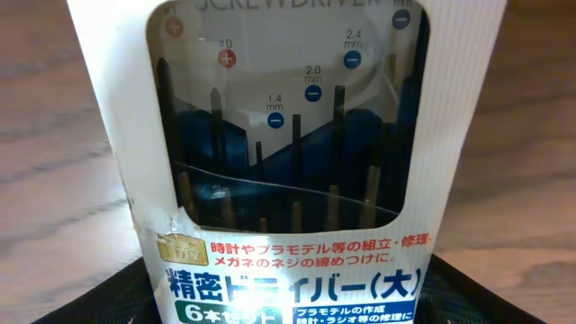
Measure the straight-line distance from the surface at [234, 250] to the screwdriver set box @ [288, 135].
Options: 0.029 metres | 0.014 metres
0.029 metres
Is the surface at [42, 286] or the surface at [48, 121] the nearer one?
Options: the surface at [42, 286] | the surface at [48, 121]
the surface at [48, 121]
Taking depth into account, what's the distance between the surface at [153, 159] and the surface at [262, 247]?
Options: 0.004 metres | 0.015 metres | 0.008 metres | 0.031 metres
0.031 metres
Depth estimate for the screwdriver set box @ [288, 135], please.
Options: 0.032 metres | 0.069 metres | 0.147 metres
0.069 metres
